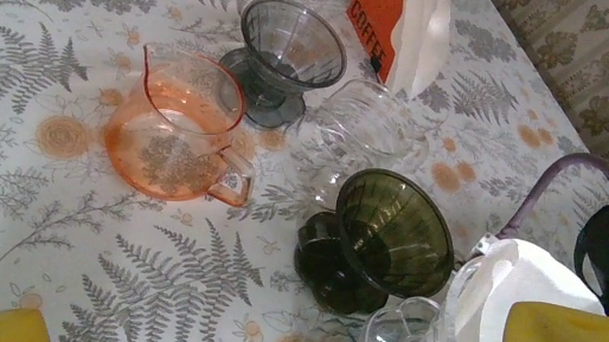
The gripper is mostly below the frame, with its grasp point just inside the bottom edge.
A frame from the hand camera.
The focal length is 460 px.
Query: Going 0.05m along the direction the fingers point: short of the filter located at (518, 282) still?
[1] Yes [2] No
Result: 1
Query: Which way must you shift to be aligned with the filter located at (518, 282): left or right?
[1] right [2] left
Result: 1
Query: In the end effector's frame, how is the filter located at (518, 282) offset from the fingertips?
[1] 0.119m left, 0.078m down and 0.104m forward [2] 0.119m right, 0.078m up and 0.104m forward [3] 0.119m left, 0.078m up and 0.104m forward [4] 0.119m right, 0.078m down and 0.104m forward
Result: 4
